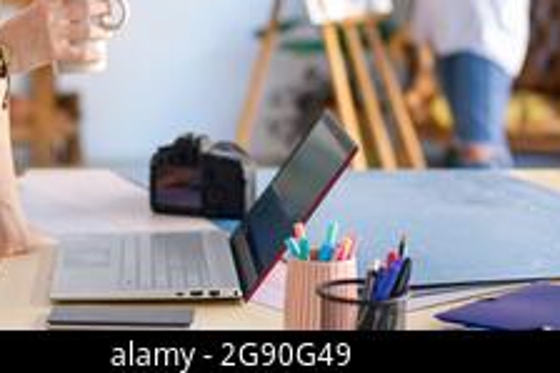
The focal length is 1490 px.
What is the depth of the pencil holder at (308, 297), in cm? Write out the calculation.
Opposite edges: (284, 275), (357, 275)
Real span ≈ 5.4 cm
Span in pixels = 357 - 284 = 73 px
Depth = focal length * real span / span in pixels = 1490 * 5.4 / 73 = 110.2 cm
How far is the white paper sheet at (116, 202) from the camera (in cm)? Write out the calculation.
Opposite edges: (35, 226), (210, 221)
Real span ≈ 19.4 cm
Span in pixels = sqrt((210 - 35)^2 + (226 - 221)^2) = 175 px
Depth = focal length * real span / span in pixels = 1490 * 19.4 / 175 = 165.2 cm
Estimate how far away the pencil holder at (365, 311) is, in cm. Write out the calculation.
Opposite edges: (320, 304), (408, 304)
Real span ≈ 5.8 cm
Span in pixels = 408 - 320 = 88 px
Depth = focal length * real span / span in pixels = 1490 * 5.8 / 88 = 98.2 cm
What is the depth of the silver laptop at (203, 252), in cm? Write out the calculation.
Opposite edges: (50, 298), (356, 148)
Real span ≈ 30.2 cm
Span in pixels = sqrt((356 - 50)^2 + (298 - 148)^2) = 341 px
Depth = focal length * real span / span in pixels = 1490 * 30.2 / 341 = 132.0 cm
